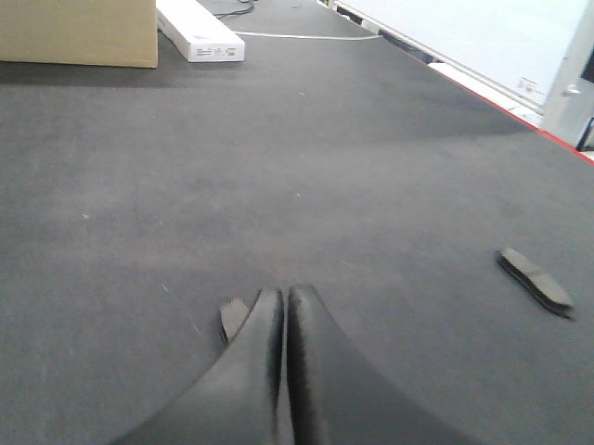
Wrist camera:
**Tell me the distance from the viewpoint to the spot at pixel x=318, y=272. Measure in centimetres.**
I'd say 52.2 centimetres.

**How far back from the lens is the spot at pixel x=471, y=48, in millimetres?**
About 1221 millimetres from the camera.

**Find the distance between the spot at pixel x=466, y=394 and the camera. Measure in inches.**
The camera is 16.2 inches from the spot at pixel x=466, y=394.

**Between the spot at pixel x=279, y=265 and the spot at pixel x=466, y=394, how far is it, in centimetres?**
22.5 centimetres

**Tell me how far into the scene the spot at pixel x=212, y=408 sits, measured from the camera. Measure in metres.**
The camera is 0.066 metres from the spot at pixel x=212, y=408.

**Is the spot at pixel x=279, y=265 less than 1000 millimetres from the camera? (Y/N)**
Y

